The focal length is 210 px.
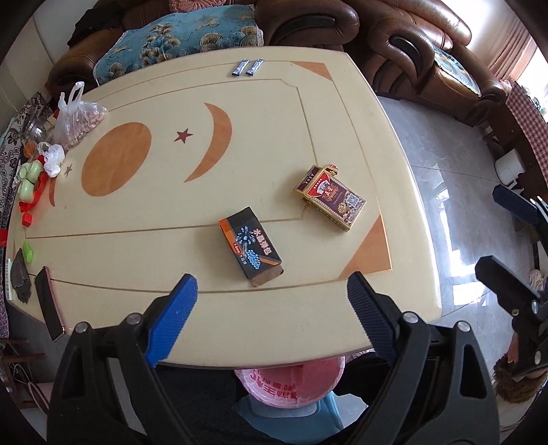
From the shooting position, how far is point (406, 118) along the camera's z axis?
1.059 meters

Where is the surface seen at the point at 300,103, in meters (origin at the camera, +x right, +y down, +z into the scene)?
(0.057, -0.253, 0.402)

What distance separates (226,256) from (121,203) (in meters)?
0.231

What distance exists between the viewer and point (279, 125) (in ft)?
1.240

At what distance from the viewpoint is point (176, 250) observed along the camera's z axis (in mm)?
297

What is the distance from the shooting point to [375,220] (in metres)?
0.327

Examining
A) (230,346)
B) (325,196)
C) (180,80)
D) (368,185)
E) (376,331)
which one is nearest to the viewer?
(376,331)

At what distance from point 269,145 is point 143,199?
0.811 feet

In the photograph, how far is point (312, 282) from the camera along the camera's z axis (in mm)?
293

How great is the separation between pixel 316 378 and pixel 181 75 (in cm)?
92.0

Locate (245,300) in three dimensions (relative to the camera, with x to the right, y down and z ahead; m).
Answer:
(-0.040, 0.113, 0.281)

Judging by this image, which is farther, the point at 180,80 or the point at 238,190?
the point at 180,80

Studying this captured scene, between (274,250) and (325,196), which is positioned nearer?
(274,250)

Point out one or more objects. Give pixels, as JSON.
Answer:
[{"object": "phone", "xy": [49, 303]}]

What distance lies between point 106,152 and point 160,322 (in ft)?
1.584

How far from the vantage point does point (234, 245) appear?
0.904ft

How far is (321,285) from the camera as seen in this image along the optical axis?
0.292m

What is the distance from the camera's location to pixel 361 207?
0.310 meters
